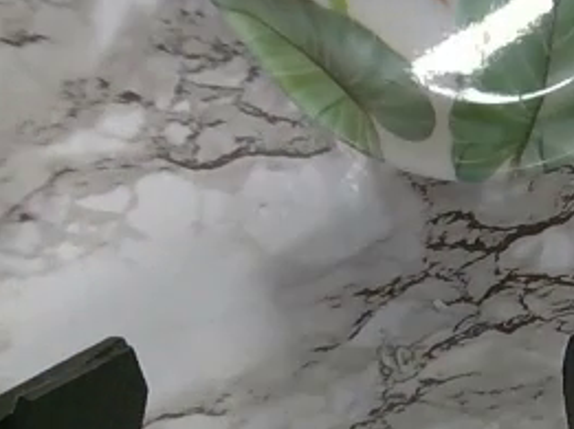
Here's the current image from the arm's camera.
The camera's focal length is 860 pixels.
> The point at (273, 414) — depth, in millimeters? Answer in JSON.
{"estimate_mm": 195}
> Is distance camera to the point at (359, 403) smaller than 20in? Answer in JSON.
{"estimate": true}
